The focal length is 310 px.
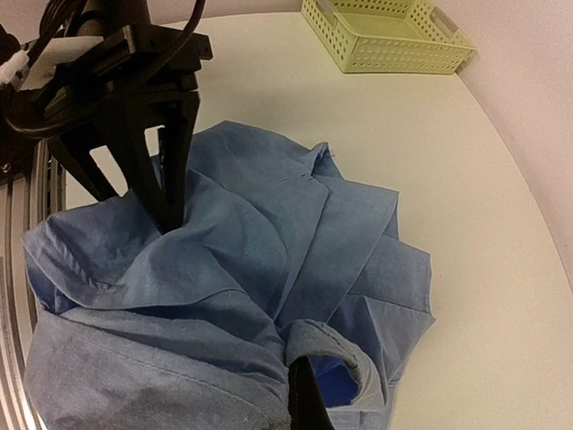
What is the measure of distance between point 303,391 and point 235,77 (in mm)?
426

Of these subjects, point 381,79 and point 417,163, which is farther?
point 381,79

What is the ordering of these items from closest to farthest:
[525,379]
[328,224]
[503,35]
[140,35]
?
[140,35] < [328,224] < [525,379] < [503,35]

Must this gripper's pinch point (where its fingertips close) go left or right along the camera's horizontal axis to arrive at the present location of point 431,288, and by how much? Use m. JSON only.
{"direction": "right", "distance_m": 0.178}

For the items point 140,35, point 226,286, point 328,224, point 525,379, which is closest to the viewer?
point 140,35

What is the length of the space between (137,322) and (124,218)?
0.071m

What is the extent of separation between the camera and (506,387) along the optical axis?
0.285 m

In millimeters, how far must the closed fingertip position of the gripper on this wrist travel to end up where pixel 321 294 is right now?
139

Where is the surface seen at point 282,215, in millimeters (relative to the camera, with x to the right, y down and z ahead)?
(2, 0, 261)

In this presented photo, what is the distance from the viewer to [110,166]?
0.329m

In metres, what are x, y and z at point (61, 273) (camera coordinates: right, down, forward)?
(-0.109, 0.029, 0.125)

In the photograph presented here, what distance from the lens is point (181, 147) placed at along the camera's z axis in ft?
0.535

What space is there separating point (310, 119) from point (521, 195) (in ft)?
1.272

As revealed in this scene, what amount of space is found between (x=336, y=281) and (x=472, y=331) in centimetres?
22.8

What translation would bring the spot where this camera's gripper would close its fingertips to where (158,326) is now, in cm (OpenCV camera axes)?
(-4.6, -1.0, 1.3)

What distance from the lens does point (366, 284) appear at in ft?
0.816

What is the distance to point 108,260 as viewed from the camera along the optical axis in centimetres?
14.4

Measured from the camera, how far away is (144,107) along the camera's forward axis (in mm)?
125

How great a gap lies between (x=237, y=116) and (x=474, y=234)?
1.174 feet

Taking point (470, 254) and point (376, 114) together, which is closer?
point (470, 254)

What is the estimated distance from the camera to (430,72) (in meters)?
0.492

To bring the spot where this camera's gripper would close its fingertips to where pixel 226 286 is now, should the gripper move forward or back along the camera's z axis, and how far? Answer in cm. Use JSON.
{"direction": "forward", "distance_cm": 5.0}

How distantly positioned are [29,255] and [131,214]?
0.212 feet

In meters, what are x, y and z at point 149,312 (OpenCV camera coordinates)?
(-0.057, 0.042, 0.120)

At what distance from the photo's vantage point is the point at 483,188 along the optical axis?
404 millimetres

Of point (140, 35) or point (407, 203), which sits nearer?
point (140, 35)

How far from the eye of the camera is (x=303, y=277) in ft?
0.758
